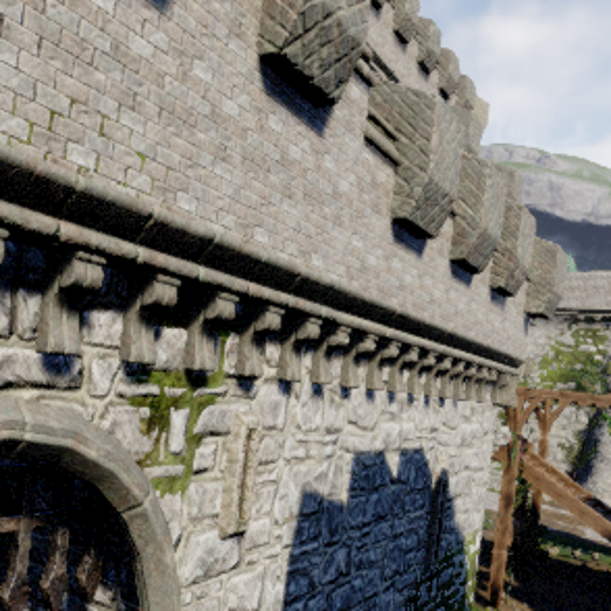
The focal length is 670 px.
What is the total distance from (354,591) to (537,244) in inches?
453

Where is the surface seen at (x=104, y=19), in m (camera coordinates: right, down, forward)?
(-1.56, -2.17, 5.14)

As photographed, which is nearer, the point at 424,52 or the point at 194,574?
the point at 194,574

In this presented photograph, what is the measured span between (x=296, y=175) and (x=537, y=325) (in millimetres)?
47679

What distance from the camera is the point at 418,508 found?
46.7ft

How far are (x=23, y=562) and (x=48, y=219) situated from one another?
11.0ft

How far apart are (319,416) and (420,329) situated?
3107 millimetres

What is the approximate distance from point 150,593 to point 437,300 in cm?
794

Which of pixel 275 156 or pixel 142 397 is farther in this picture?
pixel 275 156

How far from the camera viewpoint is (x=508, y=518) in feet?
80.3

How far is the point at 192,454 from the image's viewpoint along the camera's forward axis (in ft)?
23.4

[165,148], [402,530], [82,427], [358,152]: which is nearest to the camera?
[82,427]

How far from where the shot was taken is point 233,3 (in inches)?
261

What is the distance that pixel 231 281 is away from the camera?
6924 mm

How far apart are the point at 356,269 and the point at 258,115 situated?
307 cm

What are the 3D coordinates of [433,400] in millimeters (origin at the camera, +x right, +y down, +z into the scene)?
(2581, 2052, 14555)

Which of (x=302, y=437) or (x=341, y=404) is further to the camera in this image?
(x=341, y=404)

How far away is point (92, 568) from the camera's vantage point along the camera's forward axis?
21.8ft

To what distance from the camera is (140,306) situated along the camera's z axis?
6.03 meters

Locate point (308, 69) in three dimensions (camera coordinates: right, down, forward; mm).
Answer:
(-31, -2437, 7377)

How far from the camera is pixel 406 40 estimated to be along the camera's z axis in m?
30.5

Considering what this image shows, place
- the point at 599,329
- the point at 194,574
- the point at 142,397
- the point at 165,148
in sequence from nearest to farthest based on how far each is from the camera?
the point at 165,148
the point at 142,397
the point at 194,574
the point at 599,329

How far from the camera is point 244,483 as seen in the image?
26.2 ft
